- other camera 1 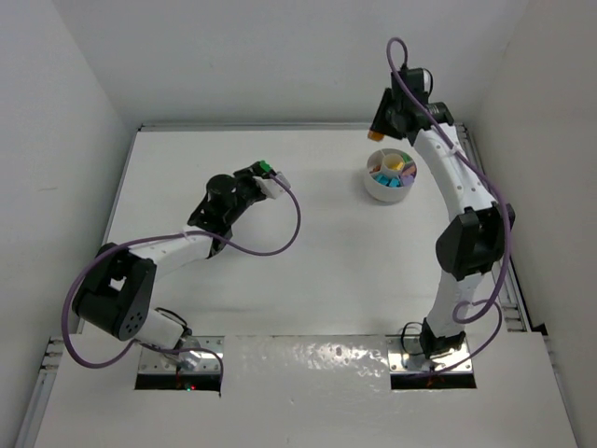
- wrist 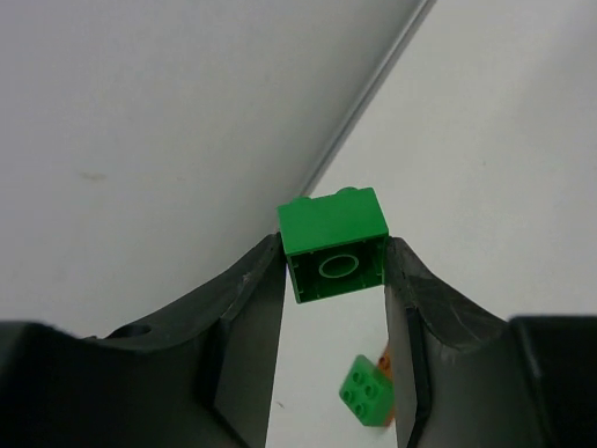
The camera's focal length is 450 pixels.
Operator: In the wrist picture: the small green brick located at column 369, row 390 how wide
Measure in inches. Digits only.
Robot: 1.6
